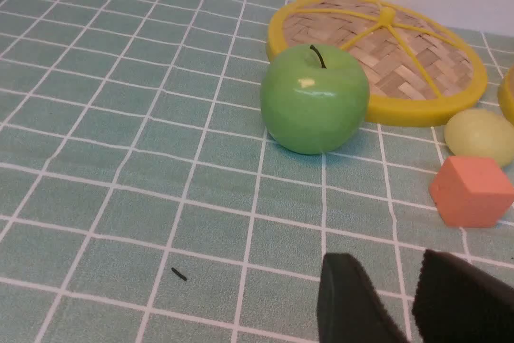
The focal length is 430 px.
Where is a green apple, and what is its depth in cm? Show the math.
Location: (314, 87)
Endpoints: (314, 45), (314, 154)
Apparent size = 154 - 45 = 109 px
True size ~ 7.8 cm
Distance from the camera = focal length * true size / apparent size = 430 * 7.8 / 109 = 30.8 cm
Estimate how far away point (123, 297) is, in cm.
23.3
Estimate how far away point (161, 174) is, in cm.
30.5
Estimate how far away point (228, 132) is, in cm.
35.0
